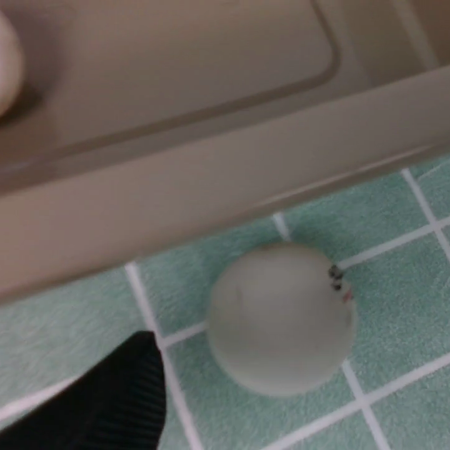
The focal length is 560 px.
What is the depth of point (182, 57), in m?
0.195
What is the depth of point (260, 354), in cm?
13.9
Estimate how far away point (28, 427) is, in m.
0.080
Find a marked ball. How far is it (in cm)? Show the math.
Location: (280, 318)
Opposite edges: (251, 250), (310, 390)
Size in pixels = sqrt((310 - 251)**2 + (390 - 250)**2) = 152 px
True size ~ 3.9 cm
Depth = focal length * true size / size in pixels = 560 * 3.9 / 152 = 14.4 cm
